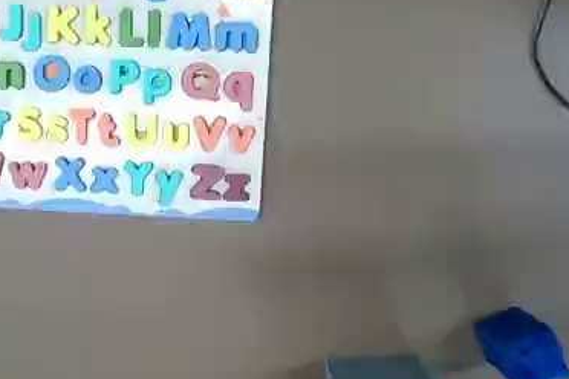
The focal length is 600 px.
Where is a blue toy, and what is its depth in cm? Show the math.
Pixel: (517, 343)
Endpoints: (491, 363), (556, 335)
Size in the image = √((556 - 491)² + (363 - 335)²) = 71 px
Actual size ≈ 6.2 cm
Depth = focal length × actual size / size in the image = 600 × 6.2 / 71 = 52.4 cm
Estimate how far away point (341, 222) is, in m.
0.565
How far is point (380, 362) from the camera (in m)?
0.571
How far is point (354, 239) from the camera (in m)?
0.568
